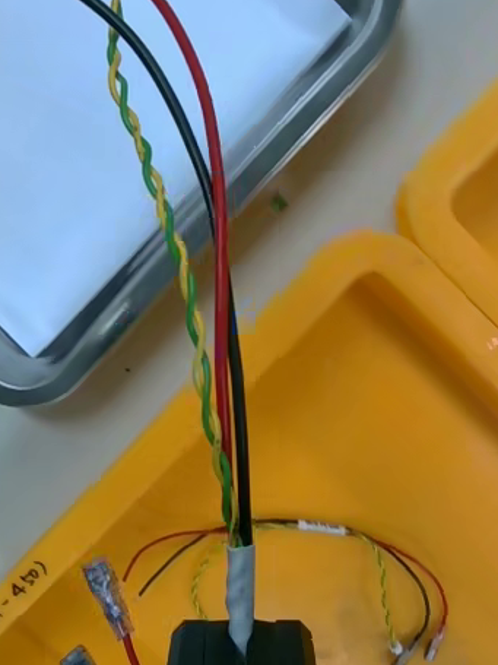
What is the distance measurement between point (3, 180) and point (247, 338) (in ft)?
0.488

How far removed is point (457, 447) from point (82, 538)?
0.180 m

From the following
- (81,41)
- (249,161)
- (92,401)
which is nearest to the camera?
(249,161)

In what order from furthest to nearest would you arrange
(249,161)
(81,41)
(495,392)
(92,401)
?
(92,401), (81,41), (249,161), (495,392)

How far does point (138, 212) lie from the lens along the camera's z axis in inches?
10.67

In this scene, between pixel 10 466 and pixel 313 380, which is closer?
pixel 313 380

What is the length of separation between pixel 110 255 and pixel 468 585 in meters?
0.247

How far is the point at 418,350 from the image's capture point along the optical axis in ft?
0.902

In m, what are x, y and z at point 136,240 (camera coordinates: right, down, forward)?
(-0.053, -0.043, 0.273)

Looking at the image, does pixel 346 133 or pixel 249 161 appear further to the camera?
pixel 346 133

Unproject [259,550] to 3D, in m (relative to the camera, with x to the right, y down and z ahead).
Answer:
(0.005, 0.114, 0.298)

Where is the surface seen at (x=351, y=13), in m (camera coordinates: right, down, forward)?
(0.042, -0.132, 0.244)

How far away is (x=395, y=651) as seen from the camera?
0.979ft

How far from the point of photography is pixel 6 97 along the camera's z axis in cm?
26.5

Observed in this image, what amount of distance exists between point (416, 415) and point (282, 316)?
10.9 centimetres

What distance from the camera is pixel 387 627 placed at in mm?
299

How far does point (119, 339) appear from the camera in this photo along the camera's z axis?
255mm

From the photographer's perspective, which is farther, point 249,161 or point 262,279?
point 262,279

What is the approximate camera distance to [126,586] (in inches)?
12.06

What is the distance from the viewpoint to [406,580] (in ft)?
0.969

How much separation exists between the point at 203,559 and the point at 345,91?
0.234m

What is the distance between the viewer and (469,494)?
0.285m

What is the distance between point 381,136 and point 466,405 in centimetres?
13.2
